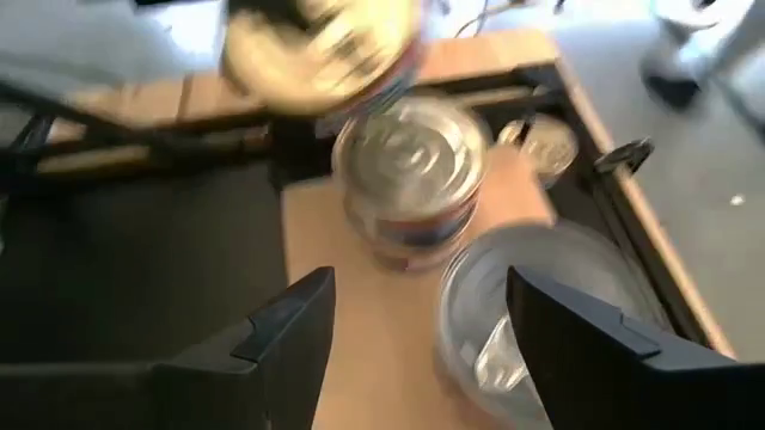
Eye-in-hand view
1. How far must the end effector move forward until its tips are level with the silver lid at (410, 151)? Roughly is fine.
Approx. 5 in.
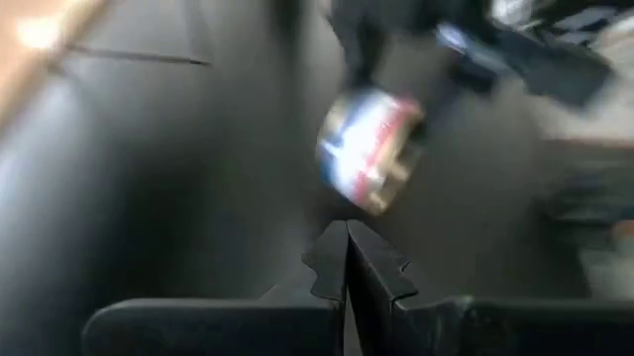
2. How far must the end effector move forward until its tips are level with the blue-and-red can? Roughly is fine.
Approx. 4 in.
